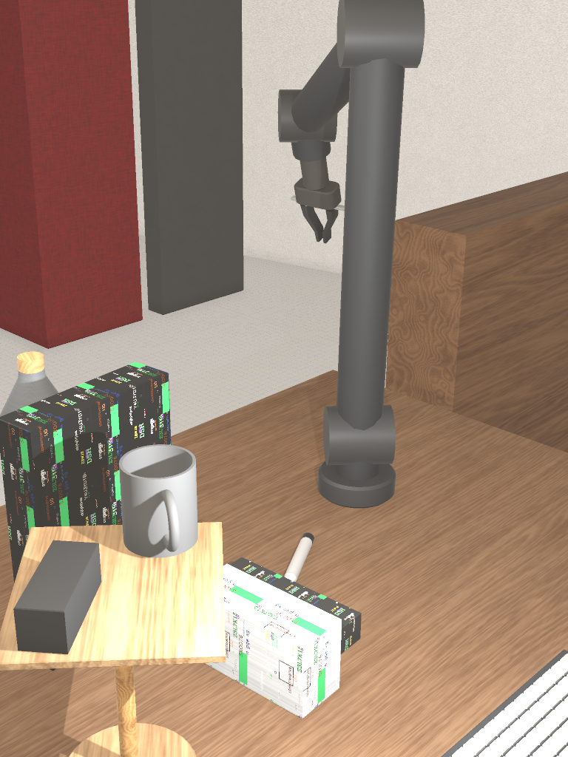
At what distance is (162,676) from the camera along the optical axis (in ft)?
3.860

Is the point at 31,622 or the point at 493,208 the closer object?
the point at 31,622

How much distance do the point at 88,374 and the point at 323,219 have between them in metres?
1.525

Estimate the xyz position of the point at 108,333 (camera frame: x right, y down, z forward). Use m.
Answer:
(-0.667, -0.170, 3.986)

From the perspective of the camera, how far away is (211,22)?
395.5 centimetres

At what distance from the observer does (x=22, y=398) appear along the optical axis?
4.009ft

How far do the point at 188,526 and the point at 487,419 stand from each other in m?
1.581

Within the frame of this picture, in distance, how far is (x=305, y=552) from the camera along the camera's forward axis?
139.1cm

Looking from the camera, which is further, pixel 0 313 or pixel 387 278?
pixel 0 313

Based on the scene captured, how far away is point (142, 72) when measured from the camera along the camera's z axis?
12.676ft

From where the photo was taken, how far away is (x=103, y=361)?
146.58 inches

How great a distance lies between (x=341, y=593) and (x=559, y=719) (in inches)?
12.99

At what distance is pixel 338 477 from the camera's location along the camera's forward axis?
1.542 metres

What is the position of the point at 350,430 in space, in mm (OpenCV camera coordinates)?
(94, 74, 1498)

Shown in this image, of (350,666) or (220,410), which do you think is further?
(220,410)

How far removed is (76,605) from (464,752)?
433mm

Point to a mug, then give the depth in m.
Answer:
(159, 501), 0.971 m

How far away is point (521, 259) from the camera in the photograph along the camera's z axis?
93.99 inches
